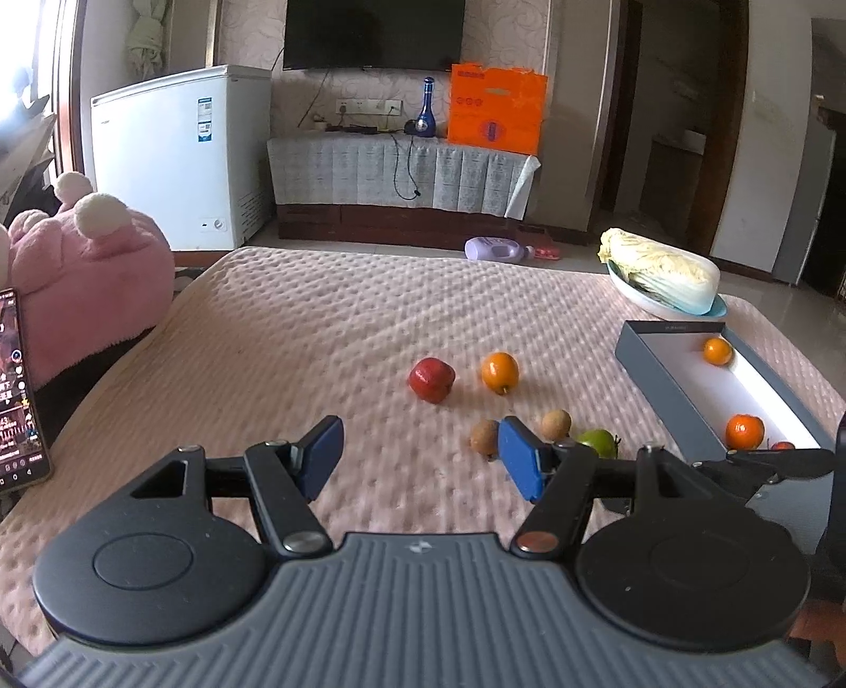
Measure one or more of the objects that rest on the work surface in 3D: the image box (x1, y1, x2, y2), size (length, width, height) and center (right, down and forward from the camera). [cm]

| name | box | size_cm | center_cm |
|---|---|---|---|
| red apple | [408, 357, 456, 404] | [3.2, 2.5, 2.7] | [0.6, 3.1, 31.3] |

